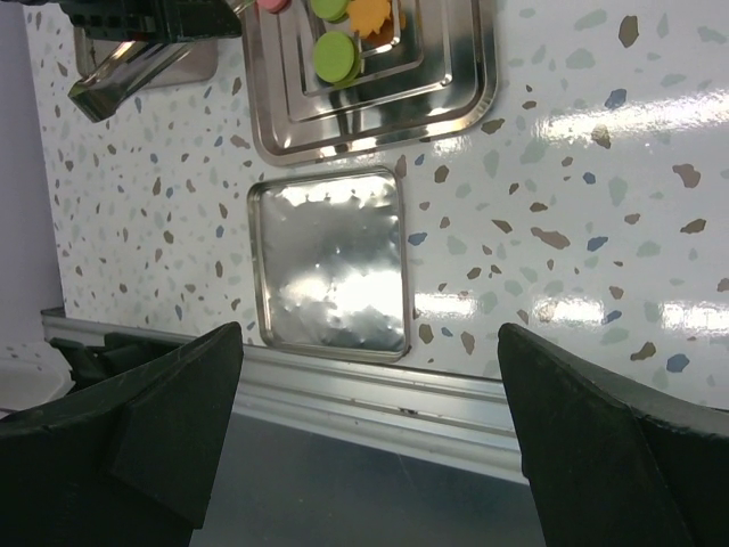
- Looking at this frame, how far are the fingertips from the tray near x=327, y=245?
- approximately 31.9 centimeters
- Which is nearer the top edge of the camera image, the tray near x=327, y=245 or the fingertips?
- the tray near x=327, y=245
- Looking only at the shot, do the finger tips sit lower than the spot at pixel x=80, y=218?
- yes
